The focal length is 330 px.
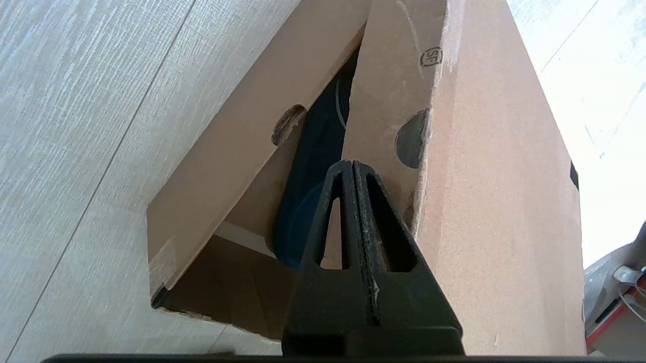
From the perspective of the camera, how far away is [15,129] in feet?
0.811

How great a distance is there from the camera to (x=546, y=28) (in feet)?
1.730

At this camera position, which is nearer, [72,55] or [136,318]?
[72,55]

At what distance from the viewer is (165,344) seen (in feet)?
1.344

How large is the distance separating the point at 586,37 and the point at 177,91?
0.677 meters

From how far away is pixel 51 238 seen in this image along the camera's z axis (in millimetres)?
299

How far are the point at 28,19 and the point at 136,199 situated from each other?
0.155 metres

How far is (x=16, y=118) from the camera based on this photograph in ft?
0.803

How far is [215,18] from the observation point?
268 mm

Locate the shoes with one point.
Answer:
(307, 202)

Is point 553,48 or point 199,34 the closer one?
point 199,34

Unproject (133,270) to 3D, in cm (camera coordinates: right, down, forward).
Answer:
(-20.0, 9.0, 34.6)

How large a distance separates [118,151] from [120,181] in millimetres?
30

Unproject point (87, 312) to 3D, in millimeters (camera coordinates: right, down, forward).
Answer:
(-253, 136, 350)

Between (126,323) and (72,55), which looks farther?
(126,323)

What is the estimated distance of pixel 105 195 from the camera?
29.8cm

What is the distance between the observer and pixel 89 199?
294 millimetres

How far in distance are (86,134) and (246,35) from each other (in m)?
0.156
